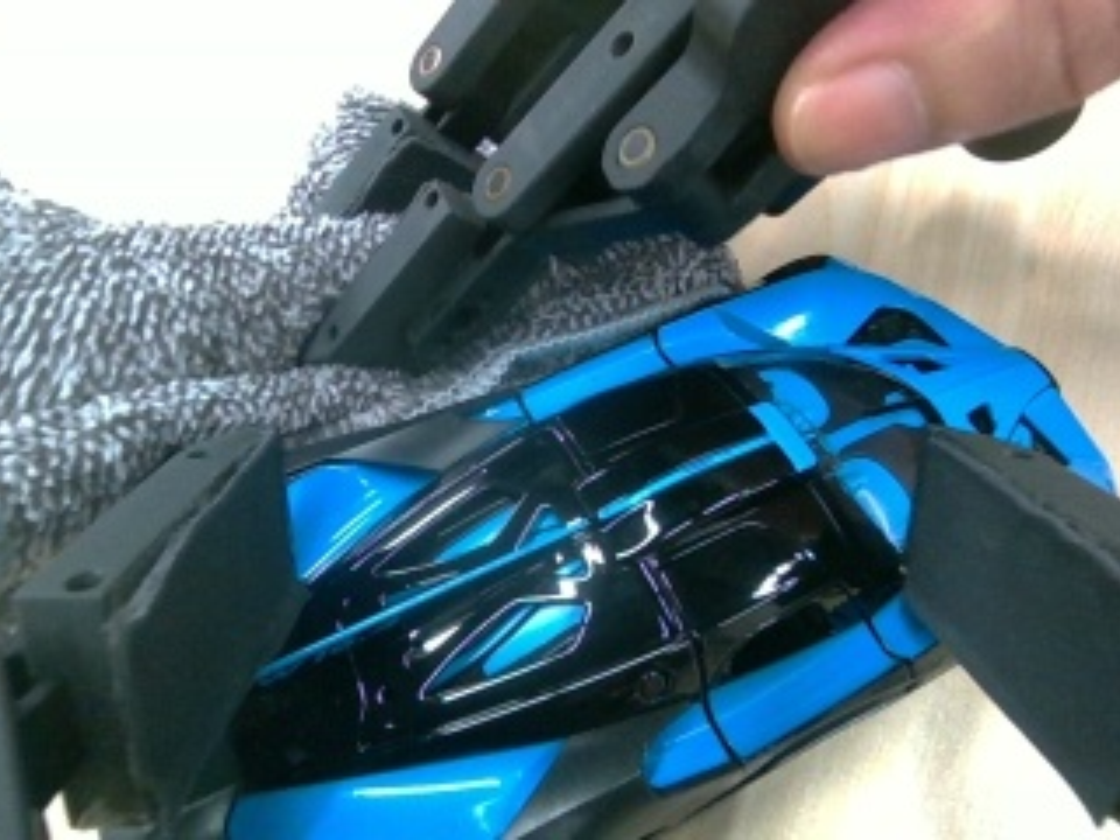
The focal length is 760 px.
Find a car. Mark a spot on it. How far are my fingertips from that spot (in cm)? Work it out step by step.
Where the fingertips would meet: at (590, 470), depth ≈ 11.4 cm
Car: at (603, 617), depth ≈ 9.2 cm
Ahead = object depth - fingertip depth = 9.2 - 11.4 = -2.2 cm
Right of the fingertips ≈ 0.0 cm
Down from the fingertips ≈ 1.6 cm
Total distance = sqrt(ahead^2 + right^2 + down^2) = sqrt((-2.2)^2 + 0.0^2 + 1.6^2) = 2.7 cm
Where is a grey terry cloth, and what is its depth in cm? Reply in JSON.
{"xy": [26, 341], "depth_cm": 10.1}
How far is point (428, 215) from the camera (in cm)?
11.1
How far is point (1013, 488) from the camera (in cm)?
7.3
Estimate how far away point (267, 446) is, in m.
0.081
